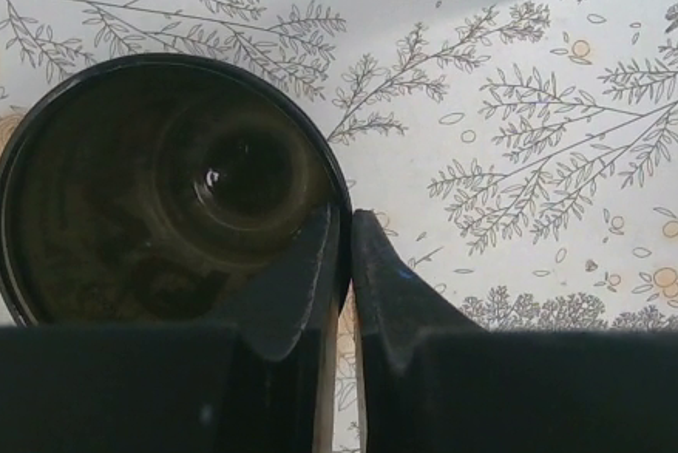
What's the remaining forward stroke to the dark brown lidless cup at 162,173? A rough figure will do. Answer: Approximately 0.04 m.
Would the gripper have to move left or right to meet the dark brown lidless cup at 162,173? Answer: Left.
